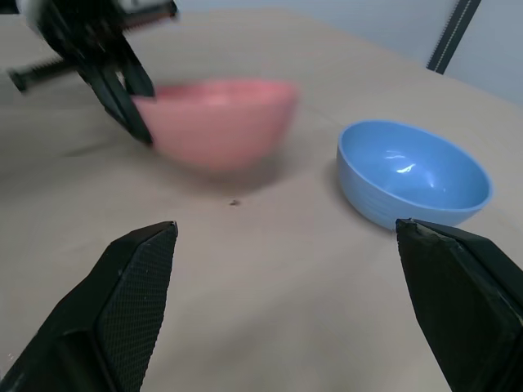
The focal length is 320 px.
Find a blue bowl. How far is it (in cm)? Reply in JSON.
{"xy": [413, 171], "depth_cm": 32.8}
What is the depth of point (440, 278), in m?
0.074
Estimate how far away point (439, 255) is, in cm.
7.5
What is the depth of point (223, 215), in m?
0.269
